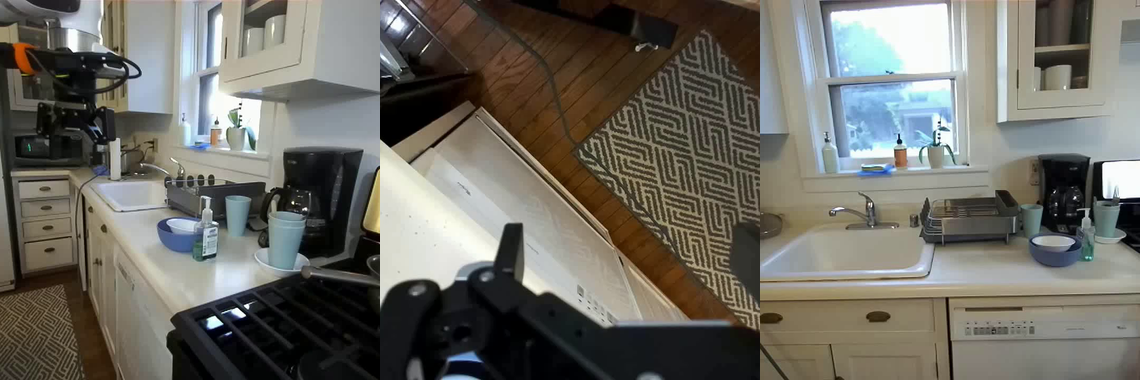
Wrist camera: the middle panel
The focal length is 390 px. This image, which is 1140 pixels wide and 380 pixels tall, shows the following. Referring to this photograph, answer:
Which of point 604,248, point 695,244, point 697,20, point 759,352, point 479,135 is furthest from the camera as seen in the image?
point 695,244

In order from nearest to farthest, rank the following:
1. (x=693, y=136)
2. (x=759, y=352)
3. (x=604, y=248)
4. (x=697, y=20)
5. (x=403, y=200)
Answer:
(x=759, y=352) < (x=403, y=200) < (x=604, y=248) < (x=697, y=20) < (x=693, y=136)

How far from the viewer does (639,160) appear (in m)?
1.400

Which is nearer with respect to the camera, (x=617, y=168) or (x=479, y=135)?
(x=479, y=135)

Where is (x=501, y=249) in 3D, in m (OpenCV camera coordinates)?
(-0.024, 0.021, 0.136)

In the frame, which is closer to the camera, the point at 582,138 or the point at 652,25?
the point at 652,25

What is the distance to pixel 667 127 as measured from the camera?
136.8 centimetres

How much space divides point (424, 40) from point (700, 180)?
1.068 m

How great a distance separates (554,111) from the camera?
1.328 meters

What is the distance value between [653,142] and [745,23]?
18.57 inches

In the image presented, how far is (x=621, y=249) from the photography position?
1520mm

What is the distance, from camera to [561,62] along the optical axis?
4.208 feet

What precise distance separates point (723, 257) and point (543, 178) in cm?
81.8

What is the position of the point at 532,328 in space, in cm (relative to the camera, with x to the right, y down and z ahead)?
(-0.8, 3.1, 8.7)

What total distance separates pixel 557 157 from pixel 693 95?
0.508m

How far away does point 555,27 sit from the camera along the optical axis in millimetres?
1253

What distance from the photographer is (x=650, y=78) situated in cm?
131.4

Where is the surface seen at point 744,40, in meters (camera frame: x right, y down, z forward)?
(0.570, -0.489, 1.297)

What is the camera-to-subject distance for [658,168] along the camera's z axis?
1414mm

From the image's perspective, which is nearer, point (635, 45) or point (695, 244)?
point (635, 45)

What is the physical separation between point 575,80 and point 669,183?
1.655 feet

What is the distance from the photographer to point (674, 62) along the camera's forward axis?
130.4 cm

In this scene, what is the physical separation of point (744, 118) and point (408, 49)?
1160 mm
